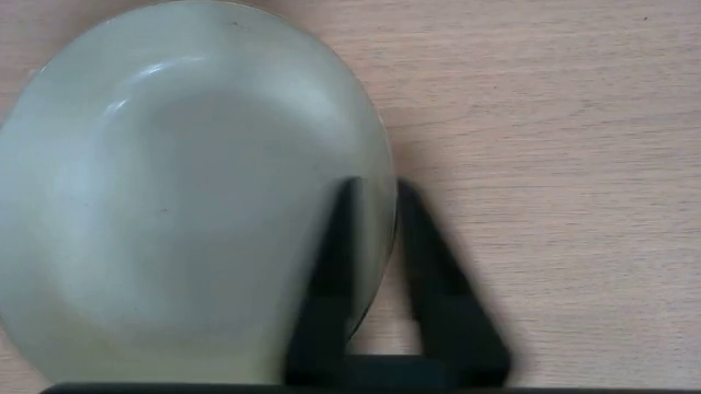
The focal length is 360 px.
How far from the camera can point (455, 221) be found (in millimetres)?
131

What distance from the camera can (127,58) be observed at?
0.133 meters

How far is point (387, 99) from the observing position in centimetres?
14.2

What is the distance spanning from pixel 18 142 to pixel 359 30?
0.136m

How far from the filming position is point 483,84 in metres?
0.141

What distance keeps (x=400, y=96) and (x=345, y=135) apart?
2.9 centimetres

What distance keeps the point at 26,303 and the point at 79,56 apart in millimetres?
91

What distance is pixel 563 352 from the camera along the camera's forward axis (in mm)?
120

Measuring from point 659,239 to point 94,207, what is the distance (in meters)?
0.209

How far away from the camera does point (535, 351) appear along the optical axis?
0.398 feet

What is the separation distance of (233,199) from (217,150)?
2.0 cm

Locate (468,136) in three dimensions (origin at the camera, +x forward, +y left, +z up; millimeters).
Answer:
(137, -46, 23)

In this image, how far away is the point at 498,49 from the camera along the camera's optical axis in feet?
0.471

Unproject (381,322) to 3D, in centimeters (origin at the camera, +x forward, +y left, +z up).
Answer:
(13.3, -1.2, -4.7)

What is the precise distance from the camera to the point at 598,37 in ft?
0.466

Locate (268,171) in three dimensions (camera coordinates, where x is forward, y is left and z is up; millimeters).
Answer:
(136, 30, 10)

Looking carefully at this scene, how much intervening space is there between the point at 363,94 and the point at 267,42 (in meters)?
0.041

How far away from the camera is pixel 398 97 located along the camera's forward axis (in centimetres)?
14.2
